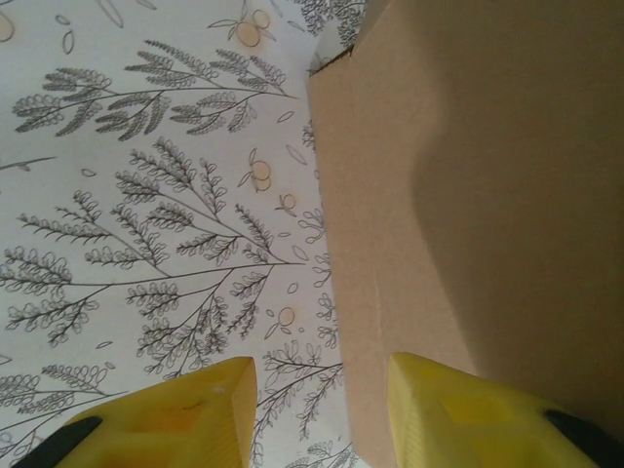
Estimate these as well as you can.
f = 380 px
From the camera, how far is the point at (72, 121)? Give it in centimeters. 12.7 centimeters
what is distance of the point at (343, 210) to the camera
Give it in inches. 7.1 inches
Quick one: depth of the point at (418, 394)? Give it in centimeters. 7.0 centimeters
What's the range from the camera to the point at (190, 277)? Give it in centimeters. 15.3 centimeters
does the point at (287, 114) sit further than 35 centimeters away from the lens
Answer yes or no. No
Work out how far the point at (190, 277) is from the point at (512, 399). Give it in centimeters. 12.2 centimeters
